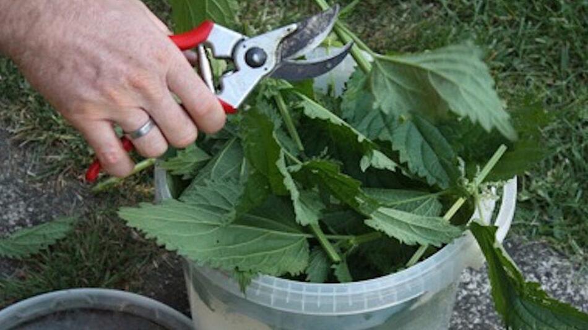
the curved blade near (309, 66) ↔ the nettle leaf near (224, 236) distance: 0.5 ft
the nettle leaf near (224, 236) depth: 4.0 ft
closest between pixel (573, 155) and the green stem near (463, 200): The green stem near (463, 200)
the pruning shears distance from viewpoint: 3.8 ft
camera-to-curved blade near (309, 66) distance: 3.9 ft
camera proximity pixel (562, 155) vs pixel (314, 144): Pixel (314, 144)
